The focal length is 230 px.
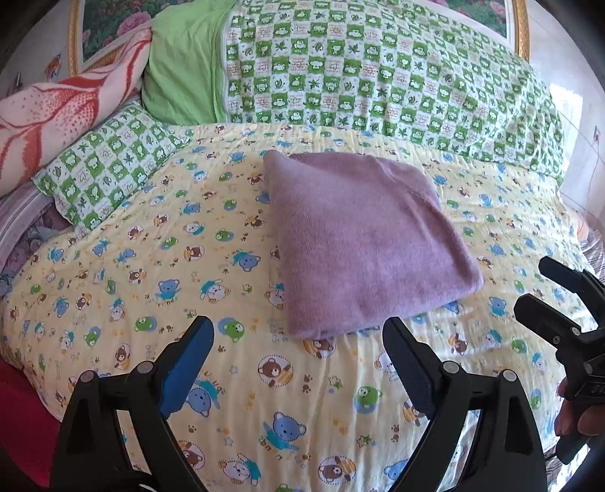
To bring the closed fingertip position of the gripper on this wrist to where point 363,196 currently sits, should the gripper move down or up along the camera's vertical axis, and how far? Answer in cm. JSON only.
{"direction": "up", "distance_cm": 10.9}

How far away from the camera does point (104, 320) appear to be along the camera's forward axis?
207mm

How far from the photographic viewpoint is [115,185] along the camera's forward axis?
35.2 cm

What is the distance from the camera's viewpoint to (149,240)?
1.028 feet

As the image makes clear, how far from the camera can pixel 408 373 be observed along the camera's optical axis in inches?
2.97

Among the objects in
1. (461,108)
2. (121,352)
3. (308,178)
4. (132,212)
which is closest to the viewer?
(121,352)

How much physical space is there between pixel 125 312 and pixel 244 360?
162 millimetres

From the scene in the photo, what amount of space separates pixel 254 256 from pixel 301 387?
0.17 metres

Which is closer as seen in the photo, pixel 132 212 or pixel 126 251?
pixel 126 251

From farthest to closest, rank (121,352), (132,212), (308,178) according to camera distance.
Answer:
1. (132,212)
2. (308,178)
3. (121,352)

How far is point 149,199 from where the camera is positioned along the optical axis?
1.255ft

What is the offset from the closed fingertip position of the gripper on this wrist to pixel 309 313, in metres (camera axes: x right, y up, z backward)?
(0.010, -0.014, -0.058)

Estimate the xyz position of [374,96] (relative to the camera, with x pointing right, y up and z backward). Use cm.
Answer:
(18.1, 37.3, -43.8)

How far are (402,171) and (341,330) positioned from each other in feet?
0.88

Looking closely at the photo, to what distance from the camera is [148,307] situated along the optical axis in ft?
0.76

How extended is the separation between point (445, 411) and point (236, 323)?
0.21 m

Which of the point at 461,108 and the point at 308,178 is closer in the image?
the point at 308,178

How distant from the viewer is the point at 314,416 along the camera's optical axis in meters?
0.16

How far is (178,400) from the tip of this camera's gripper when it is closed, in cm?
8.1

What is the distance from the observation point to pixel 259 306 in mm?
244

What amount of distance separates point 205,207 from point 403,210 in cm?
30.4

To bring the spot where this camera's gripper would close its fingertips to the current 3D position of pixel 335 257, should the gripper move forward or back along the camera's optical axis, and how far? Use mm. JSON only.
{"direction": "forward", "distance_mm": 88}

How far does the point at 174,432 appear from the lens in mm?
140

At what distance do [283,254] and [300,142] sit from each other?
35.4 centimetres

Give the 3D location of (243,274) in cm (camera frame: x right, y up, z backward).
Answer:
(-6.5, -2.4, -27.5)

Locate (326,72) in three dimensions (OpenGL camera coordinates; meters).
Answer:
(0.065, 0.417, -0.412)

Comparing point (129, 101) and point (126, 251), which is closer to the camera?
point (126, 251)
